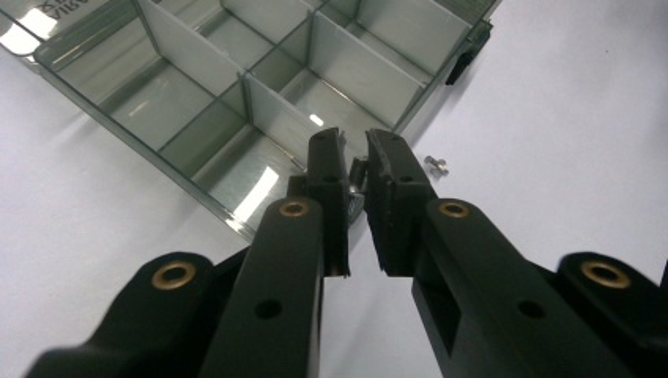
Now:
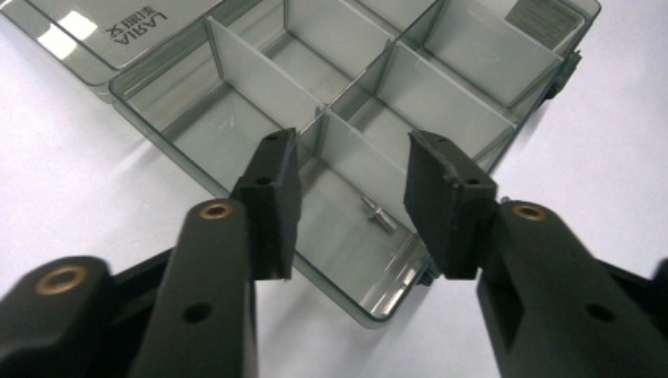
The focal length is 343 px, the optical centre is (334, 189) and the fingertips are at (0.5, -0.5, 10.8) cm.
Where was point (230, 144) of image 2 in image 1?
[169, 115]
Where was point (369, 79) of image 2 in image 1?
[297, 49]
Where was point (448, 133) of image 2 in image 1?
[373, 98]
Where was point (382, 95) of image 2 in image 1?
[313, 65]
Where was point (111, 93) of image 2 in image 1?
[38, 63]
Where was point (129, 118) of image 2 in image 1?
[65, 92]
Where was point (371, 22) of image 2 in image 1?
out of view
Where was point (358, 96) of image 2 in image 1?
[285, 65]
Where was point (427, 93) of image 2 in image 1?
[349, 59]
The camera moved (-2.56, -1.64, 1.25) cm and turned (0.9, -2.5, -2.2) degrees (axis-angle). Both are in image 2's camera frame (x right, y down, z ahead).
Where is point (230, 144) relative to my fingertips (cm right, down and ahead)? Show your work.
Match in image 1: (169, 115)
Lens distortion: small
With the camera's turn undone = (169, 115) rotated by (-0.9, 2.5, 2.2) degrees = (190, 116)
Disparity in x = 190 - 230 = -40 px
Pixels from centre = 190 - 334 = -144 px
Depth = (focal length · move right - pixels from centre · move ahead) / disparity = (343 · (-2.56) - (-144) · 1.25) / (-40) = (-878.08 - (-180)) / (-40) = -698.08 / (-40) = 17.5 cm
Right of the camera = (x - centre x) · depth / focal length = (230 - 334) · 17.5 / 343 = -5.3 cm
Down from the camera = (y - centre y) · depth / focal length = (144 - 189) · 17.5 / 343 = -2.3 cm
From the fingertips = (right, down, depth) - fingertips = (-5.3, -2.3, 17.5) - (0.5, -0.5, 10.8) = (-5.8, -1.8, 6.7) cm
Is that point where the fingertips would close? no
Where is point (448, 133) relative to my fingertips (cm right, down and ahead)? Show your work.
Match in image 1: (373, 98)
Lens distortion: small
With the camera's turn undone = (373, 98) rotated by (-0.9, 2.5, 2.2) degrees = (391, 105)
Disparity in x = 391 - 448 = -57 px
Pixels from centre = 391 - 334 = 57 px
Depth = (focal length · move right - pixels from centre · move ahead) / disparity = (343 · (-2.56) - 57 · 1.25) / (-57) = (-878.08 - 71.25) / (-57) = -949.33 / (-57) = 16.7 cm
Right of the camera = (x - centre x) · depth / focal length = (448 - 334) · 16.7 / 343 = 5.6 cm
Down from the camera = (y - centre y) · depth / focal length = (133 - 189) · 16.7 / 343 = -2.7 cm
From the fingertips = (right, down, depth) - fingertips = (5.6, -2.7, 16.7) - (0.5, -0.5, 10.8) = (5.1, -2.2, 5.9) cm
Is that point where the fingertips would close? no
